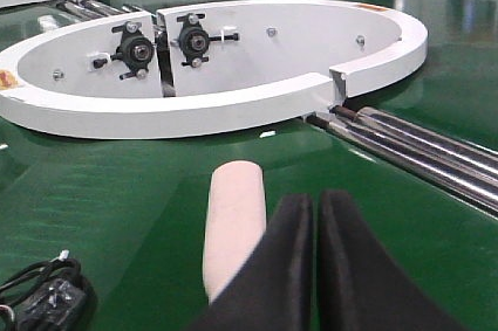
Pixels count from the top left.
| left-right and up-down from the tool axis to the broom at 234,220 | 4.5 cm to the left / 13.6 cm down |
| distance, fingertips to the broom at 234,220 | 25.2 cm |
